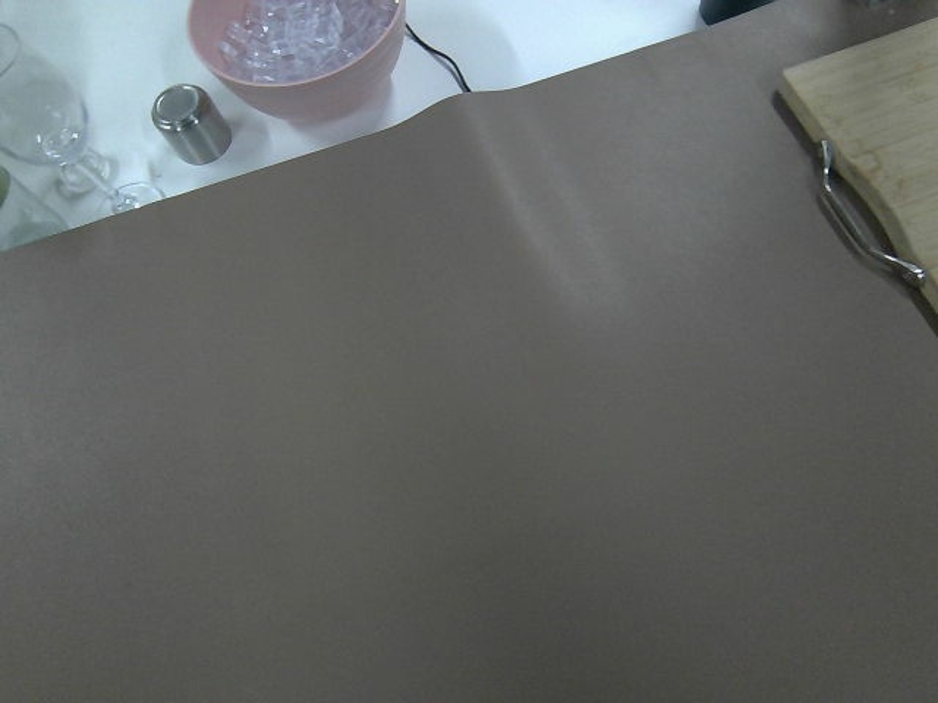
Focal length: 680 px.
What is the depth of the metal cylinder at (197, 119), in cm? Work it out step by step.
Real size ~ 5.3 cm
Edges: (169, 141), (214, 106)
Size in pixels = sqrt((214 - 169)**2 + (141 - 106)**2) = 57 px
Distance from the camera = focal length * real size / size in pixels = 680 * 5.3 / 57 = 63.2 cm
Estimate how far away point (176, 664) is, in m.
0.392
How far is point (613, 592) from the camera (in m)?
0.381
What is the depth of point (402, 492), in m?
0.416
